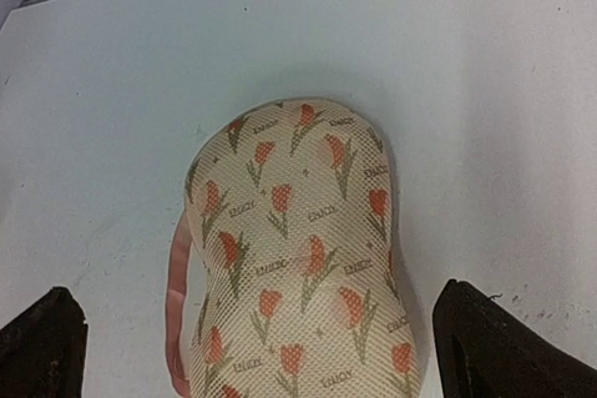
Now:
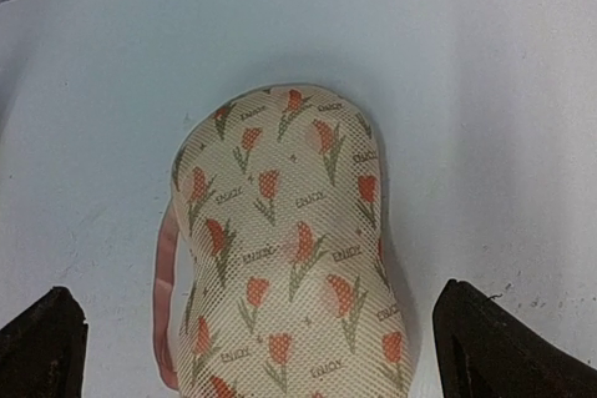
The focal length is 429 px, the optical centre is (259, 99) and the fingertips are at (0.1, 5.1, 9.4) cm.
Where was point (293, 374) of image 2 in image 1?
[304, 384]
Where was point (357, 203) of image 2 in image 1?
[368, 217]
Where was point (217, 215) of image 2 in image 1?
[230, 228]
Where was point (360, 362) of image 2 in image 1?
[370, 372]
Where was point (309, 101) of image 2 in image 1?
[321, 116]
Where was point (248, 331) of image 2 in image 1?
[261, 341]
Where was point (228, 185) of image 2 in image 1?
[241, 198]
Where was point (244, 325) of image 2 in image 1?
[257, 335]
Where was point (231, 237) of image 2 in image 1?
[244, 250]
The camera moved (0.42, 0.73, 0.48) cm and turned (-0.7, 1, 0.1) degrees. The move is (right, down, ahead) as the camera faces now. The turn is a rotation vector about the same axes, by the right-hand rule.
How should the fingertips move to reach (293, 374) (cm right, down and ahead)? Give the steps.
Same point in image 1: (304, 384)
Lens distortion: too large to triangulate
Estimated depth ≈ 24.4 cm
Right of the camera ≈ 2.3 cm
Down from the camera ≈ 18.2 cm
From the fingertips = (right, down, depth) − fingertips = (2.3, 18.2, 24.4) − (0.1, 5.1, 9.4) = (2.2, 13.1, 15.0) cm
Between the fingers? no
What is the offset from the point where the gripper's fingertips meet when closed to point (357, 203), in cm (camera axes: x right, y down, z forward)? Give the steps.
Same point in image 1: (368, 217)
Lens distortion: small
Corrected for the turn = (368, 217) rotated by (0.7, -1, -0.1) degrees = (360, 211)
Shift in y = 211 − 203 = 8 px, too small to triangulate
Estimated depth ≈ 29.5 cm
Right of the camera ≈ 7.0 cm
Down from the camera ≈ 7.4 cm
From the fingertips = (right, down, depth) − fingertips = (7.0, 7.4, 29.5) − (0.1, 5.1, 9.4) = (6.9, 2.3, 20.1) cm
Between the fingers? no
